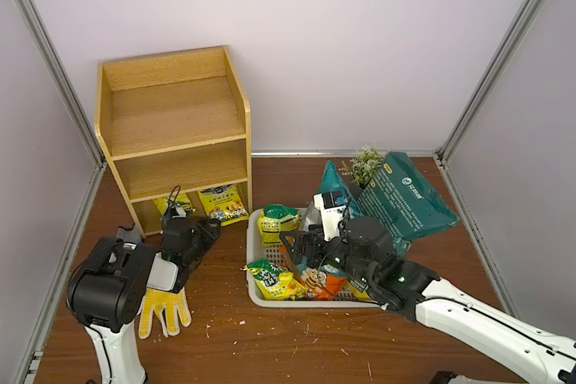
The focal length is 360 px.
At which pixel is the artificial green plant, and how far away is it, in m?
(362, 168), 0.968 m
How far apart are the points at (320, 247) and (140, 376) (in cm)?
40.6
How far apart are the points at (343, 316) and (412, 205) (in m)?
0.32
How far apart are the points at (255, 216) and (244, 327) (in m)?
0.27
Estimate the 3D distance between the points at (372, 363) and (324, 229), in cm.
36.8
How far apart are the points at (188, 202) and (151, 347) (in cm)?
39.4
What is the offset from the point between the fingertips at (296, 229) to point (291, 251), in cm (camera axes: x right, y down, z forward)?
-1.7, 3.4, -6.8
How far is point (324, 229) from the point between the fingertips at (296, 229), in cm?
10.1
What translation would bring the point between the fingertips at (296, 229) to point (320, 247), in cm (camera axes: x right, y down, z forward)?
3.4, 2.2, -9.4
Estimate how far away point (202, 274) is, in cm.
97.5
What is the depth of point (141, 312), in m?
0.90
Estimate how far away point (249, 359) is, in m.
0.83
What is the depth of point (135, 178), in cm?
95.6
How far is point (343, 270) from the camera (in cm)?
65.6
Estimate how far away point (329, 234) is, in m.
0.69
